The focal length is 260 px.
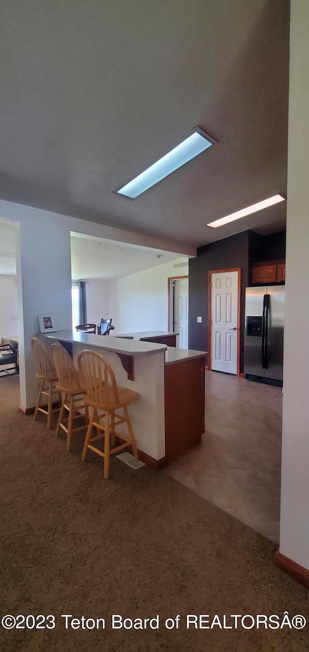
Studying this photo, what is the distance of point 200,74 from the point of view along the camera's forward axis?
156cm

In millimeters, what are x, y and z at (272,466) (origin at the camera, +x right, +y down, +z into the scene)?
(957, 1142, 2082)

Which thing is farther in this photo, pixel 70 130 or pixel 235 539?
pixel 70 130

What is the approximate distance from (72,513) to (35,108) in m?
2.60

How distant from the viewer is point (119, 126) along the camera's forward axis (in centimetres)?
187

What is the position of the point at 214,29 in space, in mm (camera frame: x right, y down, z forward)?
(312, -1553, 1337)

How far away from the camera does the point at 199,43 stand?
1389mm

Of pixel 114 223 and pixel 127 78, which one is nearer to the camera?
pixel 127 78

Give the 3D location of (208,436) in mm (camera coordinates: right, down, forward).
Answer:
(540, 1103, 2545)

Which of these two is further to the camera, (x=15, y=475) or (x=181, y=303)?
(x=181, y=303)

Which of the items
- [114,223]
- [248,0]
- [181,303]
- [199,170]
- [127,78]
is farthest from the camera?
[181,303]

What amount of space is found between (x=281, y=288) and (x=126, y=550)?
12.9ft

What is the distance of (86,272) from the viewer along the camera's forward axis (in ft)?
23.0

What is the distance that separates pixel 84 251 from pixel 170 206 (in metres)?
2.32

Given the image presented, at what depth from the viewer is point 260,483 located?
1876 millimetres

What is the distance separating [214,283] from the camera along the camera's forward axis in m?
5.21

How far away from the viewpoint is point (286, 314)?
3.90ft

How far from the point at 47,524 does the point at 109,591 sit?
1.86ft

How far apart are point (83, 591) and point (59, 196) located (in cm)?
315

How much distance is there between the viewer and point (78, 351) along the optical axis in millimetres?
3064

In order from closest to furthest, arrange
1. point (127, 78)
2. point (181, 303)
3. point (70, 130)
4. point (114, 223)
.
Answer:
point (127, 78), point (70, 130), point (114, 223), point (181, 303)

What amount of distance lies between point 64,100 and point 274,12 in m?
1.24

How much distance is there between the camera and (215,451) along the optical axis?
228cm
